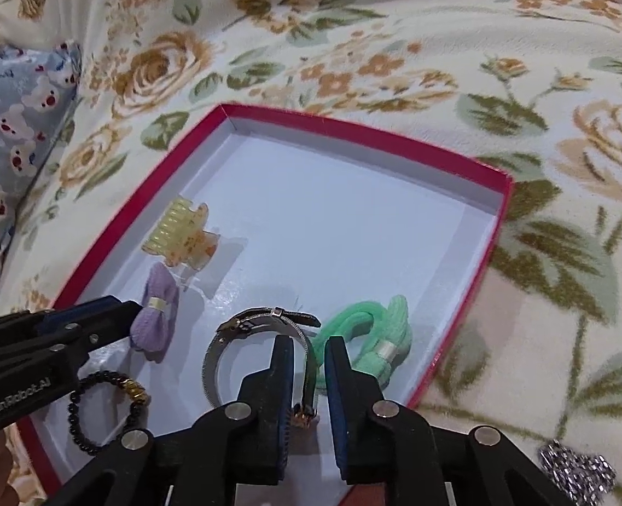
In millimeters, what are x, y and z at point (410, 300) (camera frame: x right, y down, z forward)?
(47, 22, 153)

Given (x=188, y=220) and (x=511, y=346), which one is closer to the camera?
(x=511, y=346)

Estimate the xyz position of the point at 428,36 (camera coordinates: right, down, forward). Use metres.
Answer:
(0.109, -0.198, 0.249)

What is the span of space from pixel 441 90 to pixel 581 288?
0.553ft

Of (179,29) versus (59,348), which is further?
(179,29)

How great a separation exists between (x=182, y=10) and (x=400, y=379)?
470 millimetres

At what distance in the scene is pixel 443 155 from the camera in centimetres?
16.2

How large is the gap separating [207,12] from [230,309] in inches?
15.01

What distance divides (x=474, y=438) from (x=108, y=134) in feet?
1.681

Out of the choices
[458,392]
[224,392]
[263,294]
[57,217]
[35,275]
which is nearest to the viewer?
[458,392]

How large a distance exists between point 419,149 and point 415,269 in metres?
0.065

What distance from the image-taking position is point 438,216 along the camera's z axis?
0.556 ft

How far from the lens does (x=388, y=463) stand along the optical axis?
65 mm

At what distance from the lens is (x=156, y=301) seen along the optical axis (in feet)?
0.564

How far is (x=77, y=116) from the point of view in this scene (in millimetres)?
451

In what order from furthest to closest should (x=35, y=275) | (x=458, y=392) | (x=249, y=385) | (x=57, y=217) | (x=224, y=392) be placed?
(x=57, y=217) → (x=35, y=275) → (x=224, y=392) → (x=458, y=392) → (x=249, y=385)

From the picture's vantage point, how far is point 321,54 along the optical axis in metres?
0.296

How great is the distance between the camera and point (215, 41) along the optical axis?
354 mm

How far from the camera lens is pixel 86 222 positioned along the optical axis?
0.999ft

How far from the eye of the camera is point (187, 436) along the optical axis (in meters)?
0.069

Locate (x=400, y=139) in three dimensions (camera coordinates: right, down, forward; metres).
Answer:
(0.049, -0.062, 0.174)

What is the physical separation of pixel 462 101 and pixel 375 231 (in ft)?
0.405

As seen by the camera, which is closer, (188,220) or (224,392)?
(224,392)
